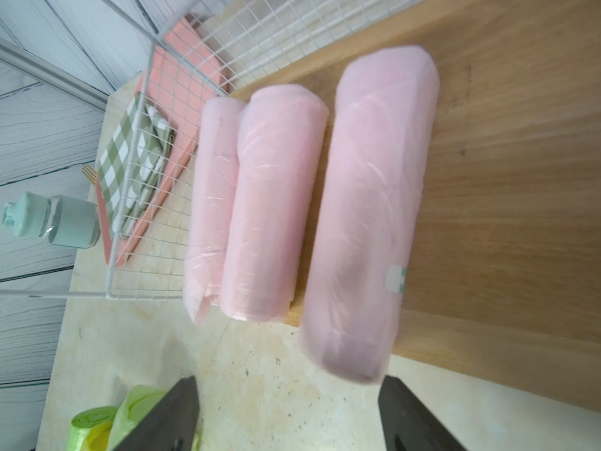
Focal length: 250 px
Question: To center the gripper on the green-white checkered cloth seen at [153, 146], go left or right?
Answer: left

Question: How far is the separate pink roll seen at [386, 94] from my fingertips (metres)? Roughly is fine.
Answer: 0.12

Question: I need to point straight at the green roll seen at [91, 425]. How much left/right, how much up/down (metres)? Roughly is fine.
Answer: 0.22 left / 0.21 down

